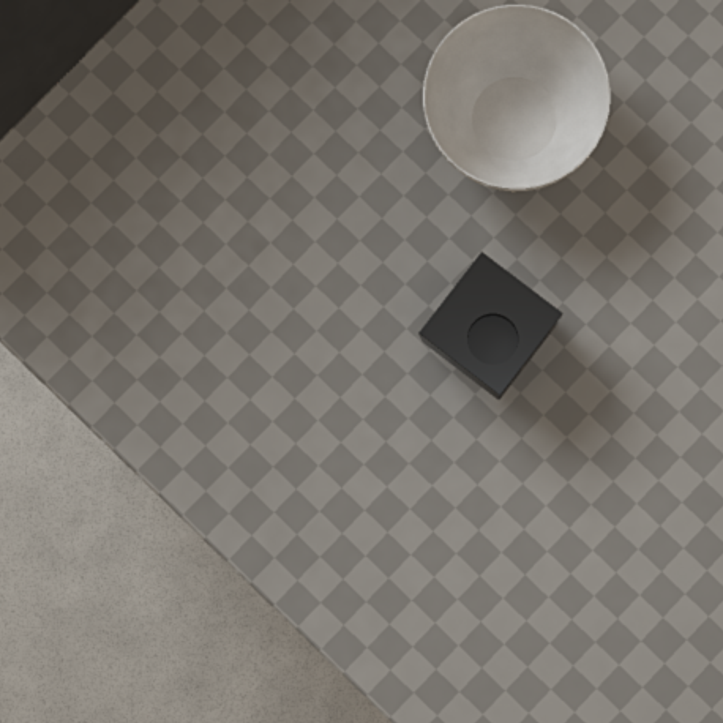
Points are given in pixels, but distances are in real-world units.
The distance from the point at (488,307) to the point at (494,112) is 15.7 cm.
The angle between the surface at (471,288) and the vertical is 90 deg.
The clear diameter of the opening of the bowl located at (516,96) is 12.4 cm.
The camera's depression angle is 83 deg.
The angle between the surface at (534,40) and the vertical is 32 deg.
